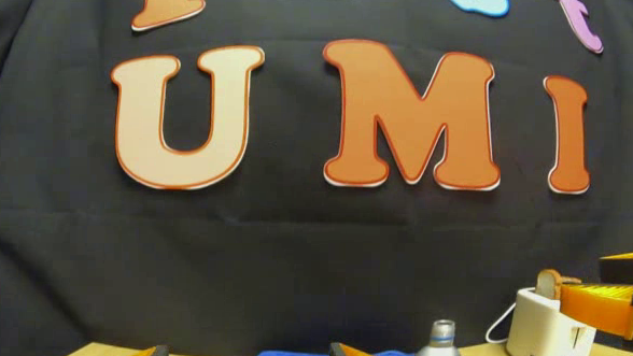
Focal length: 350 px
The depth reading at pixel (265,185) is 62.7 cm.
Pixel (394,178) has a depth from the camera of 62.9 cm.
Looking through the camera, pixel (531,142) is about 65.5 cm away.
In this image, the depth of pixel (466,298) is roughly 63.7 cm.
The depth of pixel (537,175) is 65.0 cm.
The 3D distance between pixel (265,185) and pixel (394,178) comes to 24.0 cm.
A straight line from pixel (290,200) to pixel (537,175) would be 54.7 cm long.
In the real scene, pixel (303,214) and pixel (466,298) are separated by 40.3 cm, point to point.
